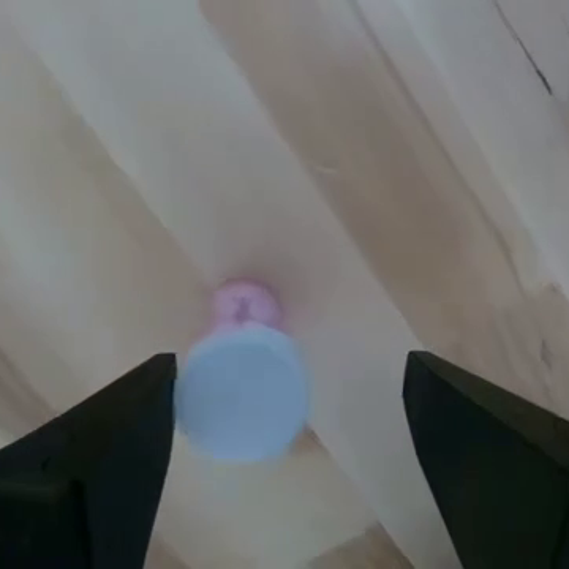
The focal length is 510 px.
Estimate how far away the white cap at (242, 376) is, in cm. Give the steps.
True size ~ 2.7 cm
Edges: (242, 326), (242, 460)
Size in pixels = 460 - 326 = 134 px
Depth = focal length * true size / size in pixels = 510 * 2.7 / 134 = 10.3 cm
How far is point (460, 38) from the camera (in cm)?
13.4
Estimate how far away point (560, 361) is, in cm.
15.4
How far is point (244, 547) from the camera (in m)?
0.177
